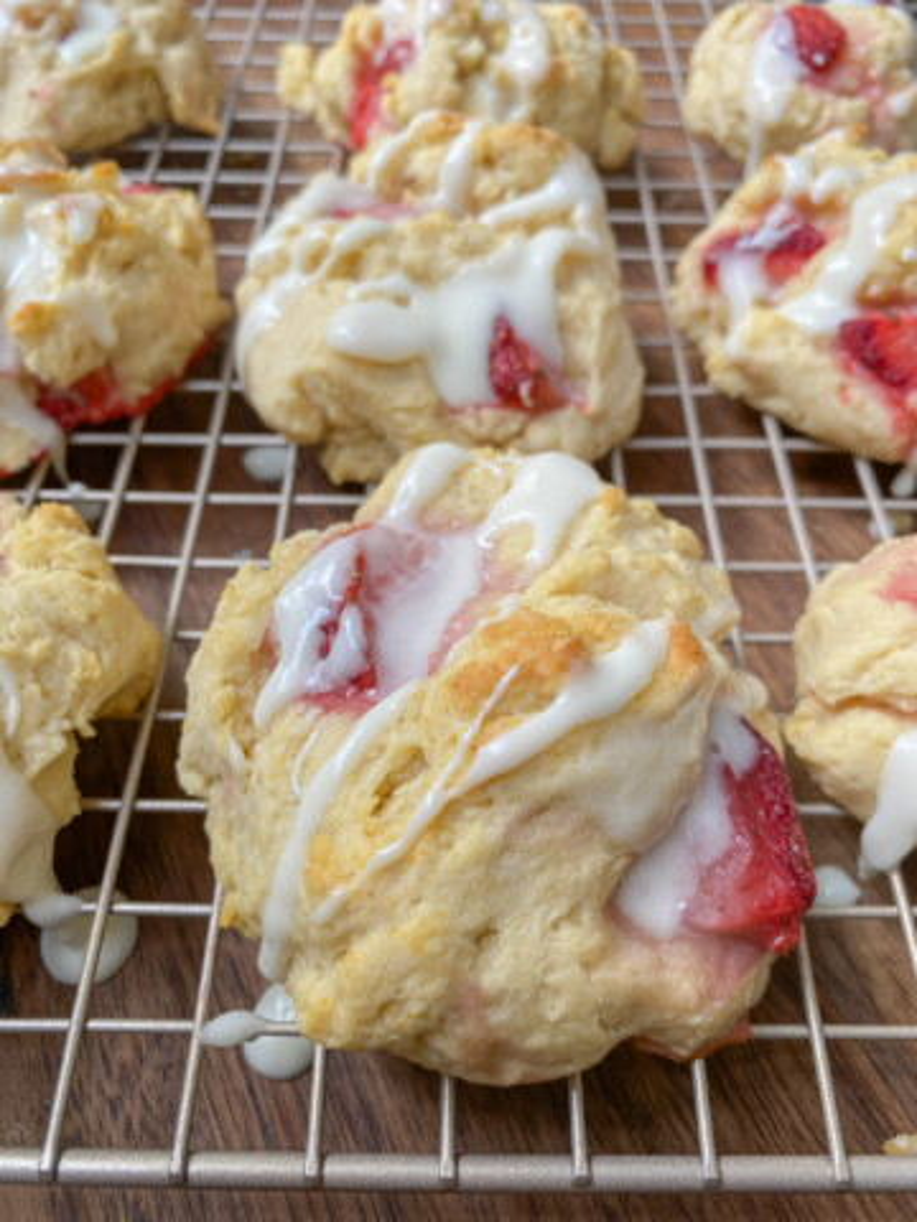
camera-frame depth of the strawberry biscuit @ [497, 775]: 20 cm
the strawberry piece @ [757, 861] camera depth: 21 cm
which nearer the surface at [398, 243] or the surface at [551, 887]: the surface at [551, 887]
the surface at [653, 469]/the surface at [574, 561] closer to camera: the surface at [574, 561]
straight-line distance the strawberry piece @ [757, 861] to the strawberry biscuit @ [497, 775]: 3 cm
